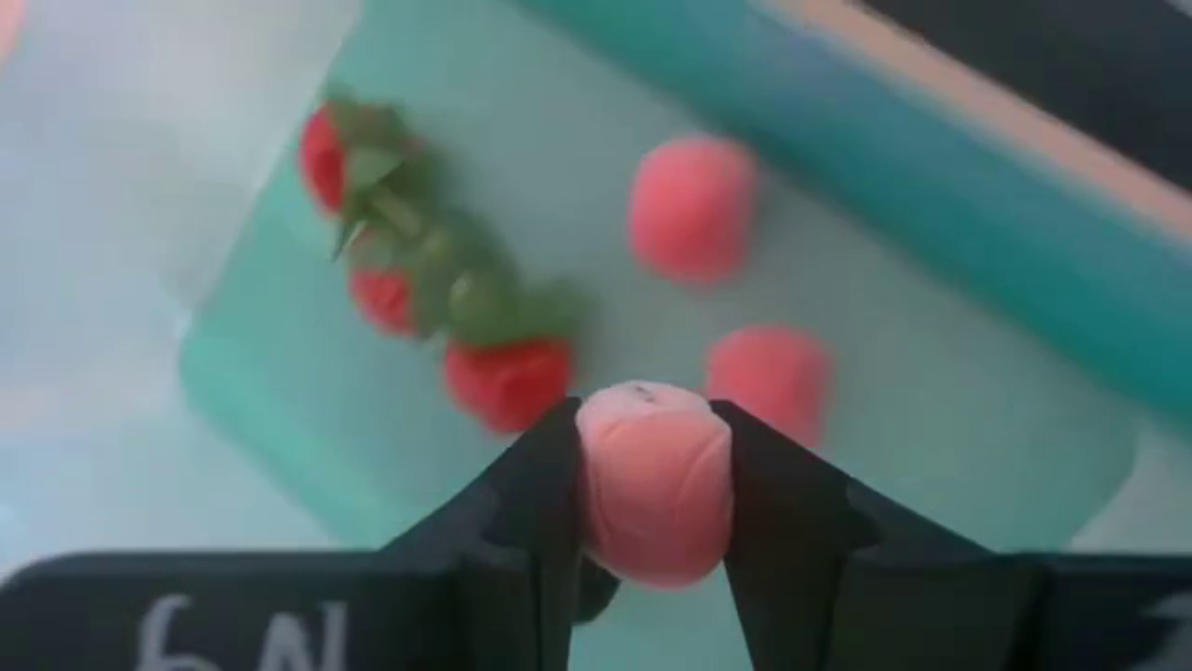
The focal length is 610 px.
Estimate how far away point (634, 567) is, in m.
0.089
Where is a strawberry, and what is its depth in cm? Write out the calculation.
Location: (507, 379)
Endpoints: (507, 346), (509, 432)
Size in pixels = sqrt((509 - 507)^2 + (432 - 346)^2) = 86 px
Real size ≈ 2.2 cm
Distance from the camera = focal length * real size / size in pixels = 610 * 2.2 / 86 = 15.6 cm
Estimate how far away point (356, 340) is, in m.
0.188
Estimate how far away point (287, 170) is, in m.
0.193
